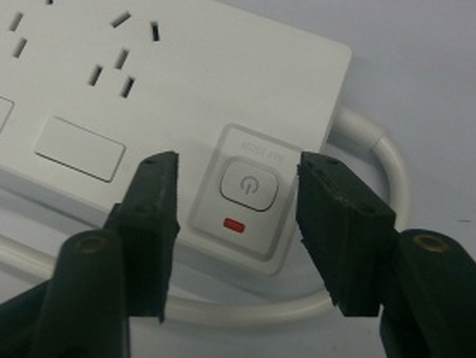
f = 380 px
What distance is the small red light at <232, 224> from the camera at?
118 mm
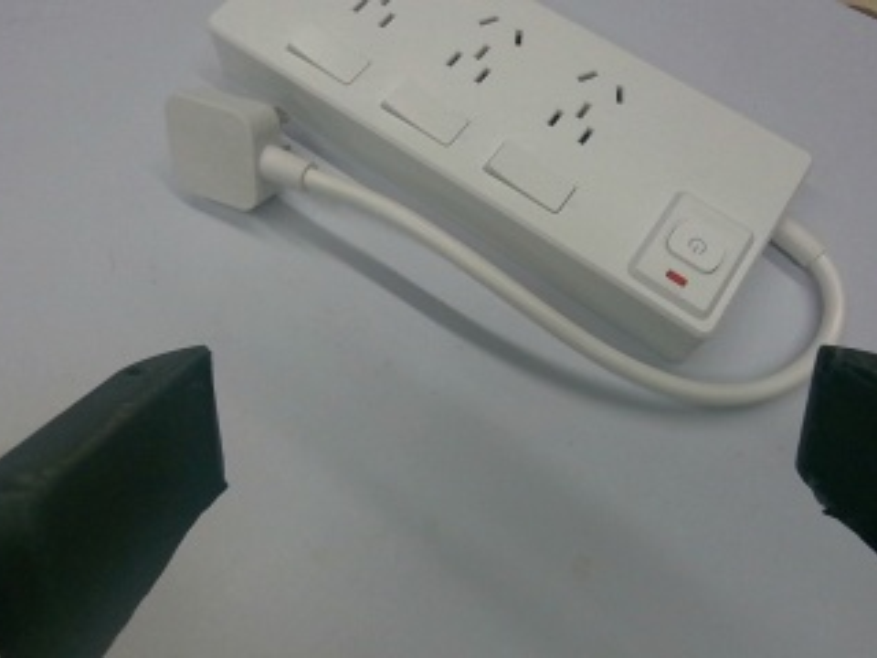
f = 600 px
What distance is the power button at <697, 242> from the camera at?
191 mm
